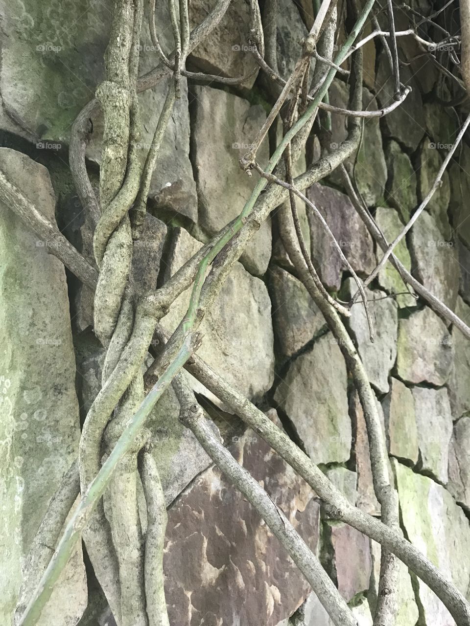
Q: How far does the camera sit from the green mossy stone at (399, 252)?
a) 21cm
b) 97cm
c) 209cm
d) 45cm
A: c
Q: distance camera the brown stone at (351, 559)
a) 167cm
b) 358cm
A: a
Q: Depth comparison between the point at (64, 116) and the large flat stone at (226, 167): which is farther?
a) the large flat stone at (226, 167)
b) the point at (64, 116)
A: a
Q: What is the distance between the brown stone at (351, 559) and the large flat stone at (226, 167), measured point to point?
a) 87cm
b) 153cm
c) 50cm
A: a
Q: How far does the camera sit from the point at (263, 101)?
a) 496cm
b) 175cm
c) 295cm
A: b
